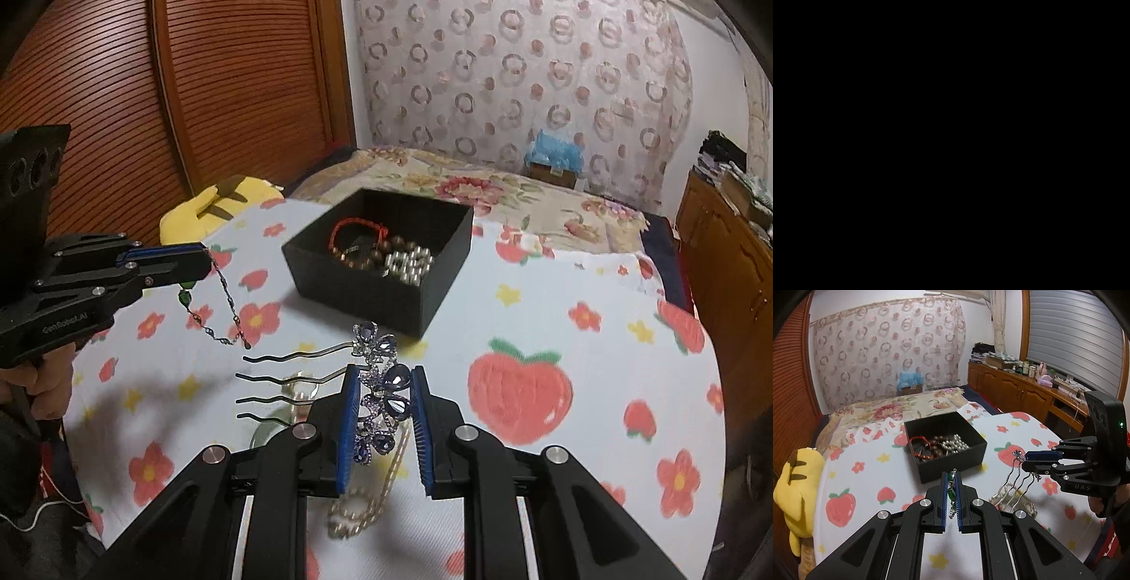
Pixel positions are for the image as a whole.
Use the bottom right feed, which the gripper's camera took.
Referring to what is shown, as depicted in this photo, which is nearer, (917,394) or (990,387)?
(917,394)

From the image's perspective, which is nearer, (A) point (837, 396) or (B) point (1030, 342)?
(B) point (1030, 342)

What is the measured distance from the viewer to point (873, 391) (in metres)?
1.688

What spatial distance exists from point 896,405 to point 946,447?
39.78 inches

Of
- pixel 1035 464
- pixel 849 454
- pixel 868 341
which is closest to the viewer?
pixel 1035 464

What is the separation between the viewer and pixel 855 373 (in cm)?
140.0

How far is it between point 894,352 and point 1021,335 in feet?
5.947

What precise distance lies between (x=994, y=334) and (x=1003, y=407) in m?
1.226

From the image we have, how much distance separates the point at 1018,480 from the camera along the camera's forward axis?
0.243m

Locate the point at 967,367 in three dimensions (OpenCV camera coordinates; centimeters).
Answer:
(28.0, -126.9, 209.1)

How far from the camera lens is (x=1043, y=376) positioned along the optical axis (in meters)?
1.075

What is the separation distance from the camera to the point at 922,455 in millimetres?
267

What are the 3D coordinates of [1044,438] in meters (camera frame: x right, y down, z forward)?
(0.288, -0.011, 0.352)

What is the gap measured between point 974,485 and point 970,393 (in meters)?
1.255

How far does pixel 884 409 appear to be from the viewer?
1.081 metres

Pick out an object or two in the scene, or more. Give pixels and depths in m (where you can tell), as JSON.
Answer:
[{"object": "open black box", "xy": [952, 468]}, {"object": "wooden cabinet", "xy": [1016, 394], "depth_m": 1.394}, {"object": "yellow plush toy", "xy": [795, 491]}, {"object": "floral cover", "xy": [889, 408], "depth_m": 1.085}]

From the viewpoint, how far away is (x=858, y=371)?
1.406 meters

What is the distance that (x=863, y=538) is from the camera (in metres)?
0.046
